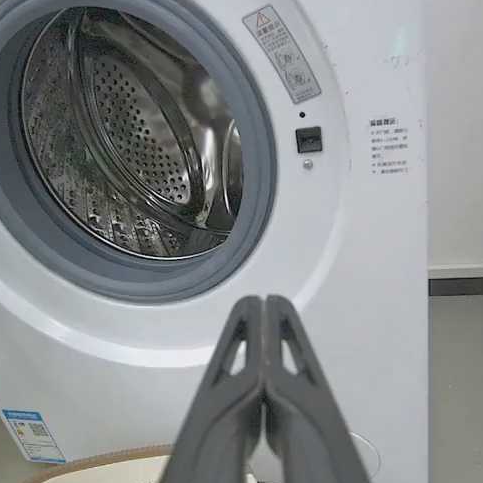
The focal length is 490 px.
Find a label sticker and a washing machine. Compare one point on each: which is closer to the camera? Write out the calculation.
Label sticker: pixel (263, 23), depth ≈ 39.4 cm
Washing machine: pixel (94, 145), depth ≈ 72.0 cm
Compare the depths: 39.4 < 72.0
Answer: label sticker
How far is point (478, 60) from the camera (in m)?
0.786
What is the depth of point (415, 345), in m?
0.495
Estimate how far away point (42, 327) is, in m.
0.612
